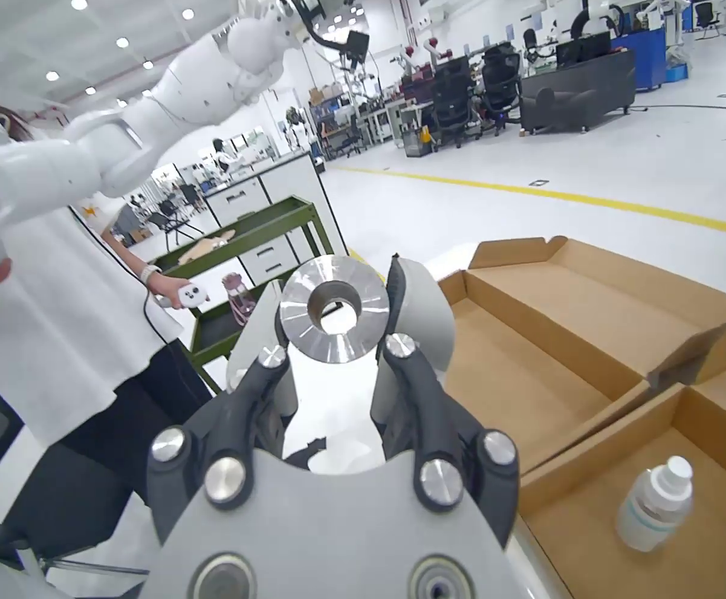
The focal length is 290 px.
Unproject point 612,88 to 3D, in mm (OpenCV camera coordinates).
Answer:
(2334, -1948, 2503)

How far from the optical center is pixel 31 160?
0.940ft

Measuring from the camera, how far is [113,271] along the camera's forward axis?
529 millimetres

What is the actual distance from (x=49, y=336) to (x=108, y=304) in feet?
0.362

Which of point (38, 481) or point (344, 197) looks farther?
point (344, 197)

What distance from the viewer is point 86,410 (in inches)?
17.61

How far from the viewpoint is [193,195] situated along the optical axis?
502.8cm

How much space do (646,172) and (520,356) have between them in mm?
2261

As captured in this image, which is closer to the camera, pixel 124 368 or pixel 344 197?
pixel 124 368

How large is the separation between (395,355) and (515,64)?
15.880 feet

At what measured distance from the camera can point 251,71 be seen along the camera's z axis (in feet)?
1.427

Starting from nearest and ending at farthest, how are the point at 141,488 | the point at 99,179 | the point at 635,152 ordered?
the point at 99,179
the point at 141,488
the point at 635,152

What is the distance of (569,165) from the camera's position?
7.454 feet

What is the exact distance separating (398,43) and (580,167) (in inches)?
214.78

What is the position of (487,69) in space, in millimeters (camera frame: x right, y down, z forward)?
(1606, -2953, 3532)

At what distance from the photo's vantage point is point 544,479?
27.6cm

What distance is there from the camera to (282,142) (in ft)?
18.667

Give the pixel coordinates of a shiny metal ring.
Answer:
(362, 331)
